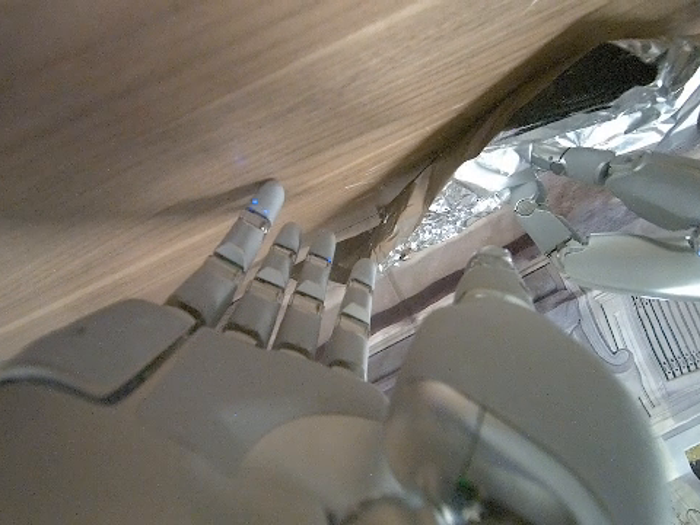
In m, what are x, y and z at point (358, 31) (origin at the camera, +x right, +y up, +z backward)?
(0.002, 0.061, -0.096)

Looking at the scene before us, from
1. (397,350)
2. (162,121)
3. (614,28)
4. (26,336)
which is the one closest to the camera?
(162,121)

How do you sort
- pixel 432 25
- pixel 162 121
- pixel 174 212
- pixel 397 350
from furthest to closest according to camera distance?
pixel 397 350 > pixel 174 212 > pixel 432 25 > pixel 162 121

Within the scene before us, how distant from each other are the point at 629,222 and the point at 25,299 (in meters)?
0.921

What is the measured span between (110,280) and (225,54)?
18.2 cm

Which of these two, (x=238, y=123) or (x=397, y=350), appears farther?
(x=397, y=350)

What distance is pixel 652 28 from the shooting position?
23.4cm

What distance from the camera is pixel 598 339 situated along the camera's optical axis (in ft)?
2.304

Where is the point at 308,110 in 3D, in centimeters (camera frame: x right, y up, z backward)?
(-1.6, 5.3, -12.2)

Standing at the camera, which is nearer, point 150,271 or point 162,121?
point 162,121

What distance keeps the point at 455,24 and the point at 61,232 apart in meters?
0.162

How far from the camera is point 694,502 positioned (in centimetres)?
67.8

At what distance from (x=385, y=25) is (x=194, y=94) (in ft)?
0.193

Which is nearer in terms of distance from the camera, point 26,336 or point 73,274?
point 73,274

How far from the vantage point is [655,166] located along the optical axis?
24.1cm

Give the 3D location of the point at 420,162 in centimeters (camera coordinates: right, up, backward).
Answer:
(5.9, 7.9, -29.1)

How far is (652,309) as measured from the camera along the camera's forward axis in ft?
2.307

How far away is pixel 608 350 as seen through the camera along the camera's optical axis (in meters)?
0.704

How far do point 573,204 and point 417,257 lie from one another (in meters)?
0.324

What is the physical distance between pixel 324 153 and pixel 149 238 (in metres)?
0.102

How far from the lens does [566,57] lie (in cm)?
20.7

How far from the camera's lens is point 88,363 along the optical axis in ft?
0.172

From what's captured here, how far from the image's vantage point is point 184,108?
89mm
